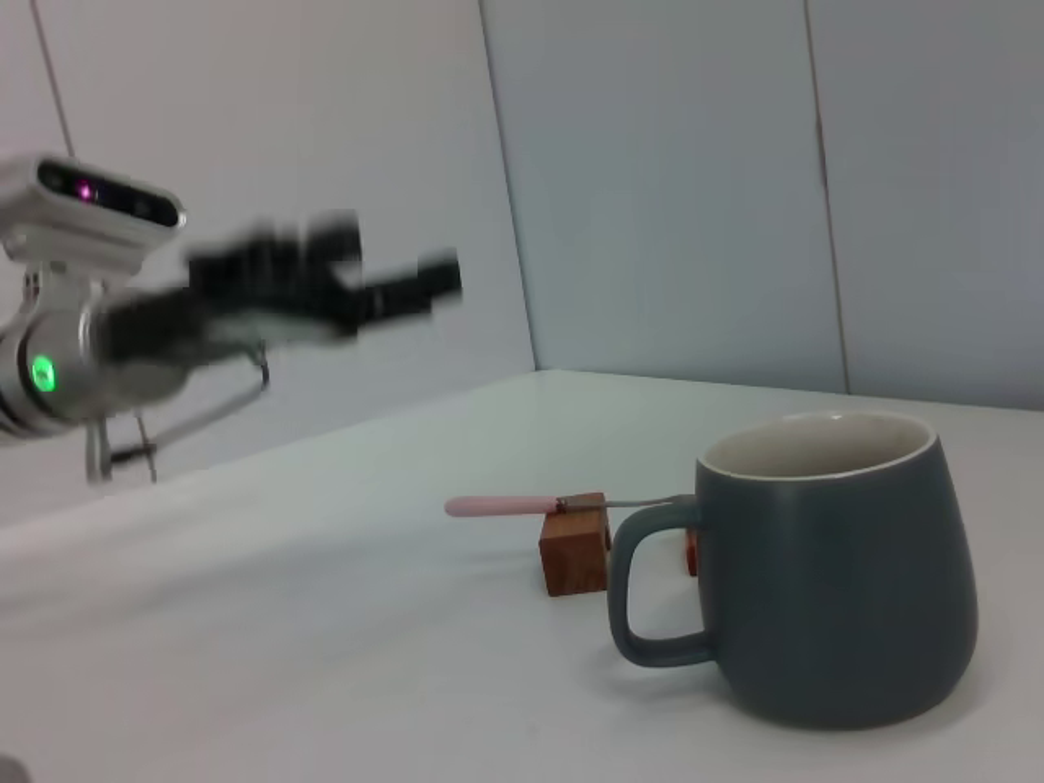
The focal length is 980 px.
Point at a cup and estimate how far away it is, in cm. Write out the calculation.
Position in the image: (840, 563)
Edge pixels: (608, 589), (971, 561)
Size in the image = sqrt((971 - 608)^2 + (589 - 561)^2) = 364 px
True size: about 12.0 cm
Distance from the camera = focal length * true size / size in the image = 980 * 12.0 / 364 = 32.3 cm
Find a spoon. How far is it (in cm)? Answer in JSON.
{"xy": [547, 504], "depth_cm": 49.9}
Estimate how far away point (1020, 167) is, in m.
0.623
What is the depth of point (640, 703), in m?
0.365
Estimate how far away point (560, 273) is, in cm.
99.6
